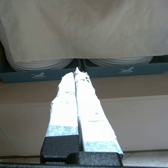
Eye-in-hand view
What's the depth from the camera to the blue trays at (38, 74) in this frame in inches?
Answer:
17.1 in
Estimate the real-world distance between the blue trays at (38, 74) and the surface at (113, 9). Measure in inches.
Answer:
10.2 in
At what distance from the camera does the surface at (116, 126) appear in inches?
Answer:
19.4 in
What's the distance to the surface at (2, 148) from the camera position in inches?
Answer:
21.0 in
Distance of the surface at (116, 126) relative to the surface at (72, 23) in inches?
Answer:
13.3 in
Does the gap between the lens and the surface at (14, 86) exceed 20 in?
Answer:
no
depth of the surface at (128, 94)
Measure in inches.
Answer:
16.5 in
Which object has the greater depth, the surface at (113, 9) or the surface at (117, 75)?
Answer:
the surface at (117, 75)
